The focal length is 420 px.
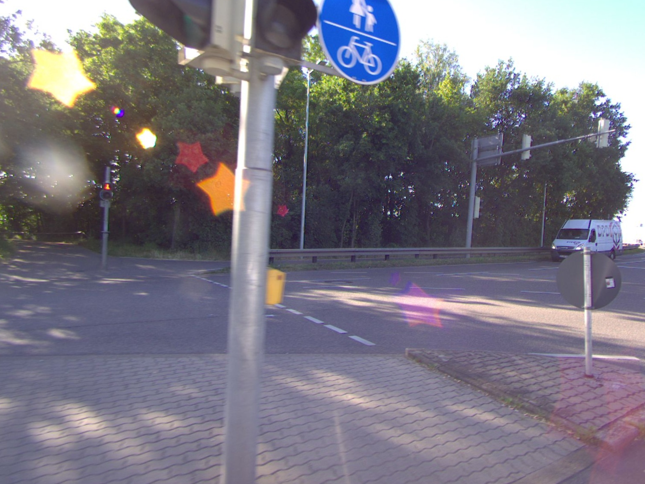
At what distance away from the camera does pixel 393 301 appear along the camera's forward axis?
28.1 ft

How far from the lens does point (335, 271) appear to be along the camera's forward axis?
1482cm

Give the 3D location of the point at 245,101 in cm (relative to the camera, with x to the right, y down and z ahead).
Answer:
(-41, -71, 225)

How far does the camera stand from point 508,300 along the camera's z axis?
30.1 feet

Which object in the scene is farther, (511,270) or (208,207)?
(208,207)

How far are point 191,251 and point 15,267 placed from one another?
6.74m

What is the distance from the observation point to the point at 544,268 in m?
17.0

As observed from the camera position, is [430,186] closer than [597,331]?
No

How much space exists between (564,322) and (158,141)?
640 inches

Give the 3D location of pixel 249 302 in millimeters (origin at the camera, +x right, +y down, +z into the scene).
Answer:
(-1357, 1097, 8018)

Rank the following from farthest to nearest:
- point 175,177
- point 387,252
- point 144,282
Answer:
point 387,252, point 175,177, point 144,282

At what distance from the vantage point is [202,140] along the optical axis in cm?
1733

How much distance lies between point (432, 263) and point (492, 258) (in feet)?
18.1

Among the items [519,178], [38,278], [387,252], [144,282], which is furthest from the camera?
[519,178]

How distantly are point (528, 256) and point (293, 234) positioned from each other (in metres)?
14.7

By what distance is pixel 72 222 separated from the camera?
108ft

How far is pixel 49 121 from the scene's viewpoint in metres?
19.0

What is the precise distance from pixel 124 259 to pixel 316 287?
31.9 feet

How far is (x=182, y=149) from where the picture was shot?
17552 millimetres

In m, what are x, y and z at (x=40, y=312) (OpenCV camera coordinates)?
(-4.41, 1.05, 6.77)

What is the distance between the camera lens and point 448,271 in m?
15.4

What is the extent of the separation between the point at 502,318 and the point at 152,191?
17.1m

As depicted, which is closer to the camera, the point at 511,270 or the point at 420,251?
the point at 511,270
